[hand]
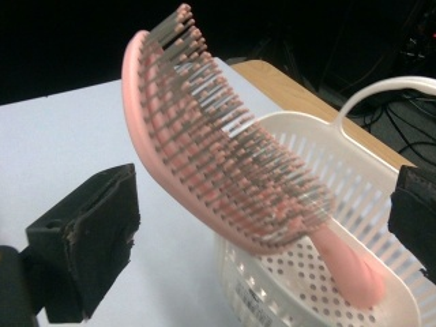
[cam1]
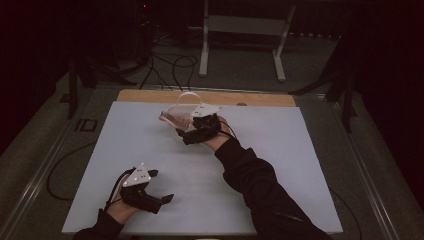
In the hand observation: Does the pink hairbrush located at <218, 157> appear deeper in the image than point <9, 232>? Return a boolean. False
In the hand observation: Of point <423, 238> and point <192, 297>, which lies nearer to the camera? Point <423, 238>
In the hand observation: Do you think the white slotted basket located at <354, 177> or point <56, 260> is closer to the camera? Point <56, 260>
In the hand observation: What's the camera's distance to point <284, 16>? 1309 mm
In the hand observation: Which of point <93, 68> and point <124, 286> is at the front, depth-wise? Point <124, 286>
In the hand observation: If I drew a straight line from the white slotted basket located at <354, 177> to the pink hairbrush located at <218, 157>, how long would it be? 127 mm
